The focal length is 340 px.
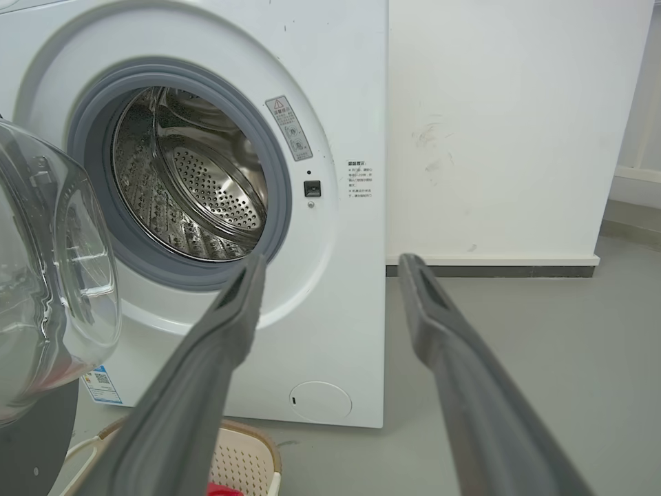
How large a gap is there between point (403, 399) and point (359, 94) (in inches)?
23.95

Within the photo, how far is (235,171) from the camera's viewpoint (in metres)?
0.850

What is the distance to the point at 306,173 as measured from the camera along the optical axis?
450 millimetres

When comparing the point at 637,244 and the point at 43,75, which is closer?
the point at 43,75

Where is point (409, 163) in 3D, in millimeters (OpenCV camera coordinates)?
(228, -247, 1001)

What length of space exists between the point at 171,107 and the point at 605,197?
120.3cm

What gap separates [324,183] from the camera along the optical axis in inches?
17.72

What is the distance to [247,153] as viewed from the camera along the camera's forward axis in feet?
2.696

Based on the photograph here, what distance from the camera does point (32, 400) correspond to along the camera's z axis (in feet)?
0.900

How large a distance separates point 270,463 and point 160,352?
11.08 inches

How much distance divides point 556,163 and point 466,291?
441 millimetres

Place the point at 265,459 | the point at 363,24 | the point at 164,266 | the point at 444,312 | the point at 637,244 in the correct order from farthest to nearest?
the point at 637,244, the point at 164,266, the point at 265,459, the point at 363,24, the point at 444,312

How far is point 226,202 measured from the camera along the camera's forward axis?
0.884m

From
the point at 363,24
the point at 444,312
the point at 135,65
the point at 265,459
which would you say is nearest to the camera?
the point at 444,312

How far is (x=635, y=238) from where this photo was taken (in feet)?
4.172

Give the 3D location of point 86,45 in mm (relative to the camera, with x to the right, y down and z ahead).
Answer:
(-311, -258, 414)

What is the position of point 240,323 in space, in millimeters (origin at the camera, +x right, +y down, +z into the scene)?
(-23, 19, 87)

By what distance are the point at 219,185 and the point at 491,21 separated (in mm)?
791

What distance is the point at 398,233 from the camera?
1098mm

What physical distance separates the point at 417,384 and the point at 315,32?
69.2 cm

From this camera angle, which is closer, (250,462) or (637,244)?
(250,462)

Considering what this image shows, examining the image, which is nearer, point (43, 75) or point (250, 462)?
point (43, 75)

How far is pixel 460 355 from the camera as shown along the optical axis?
0.076 m
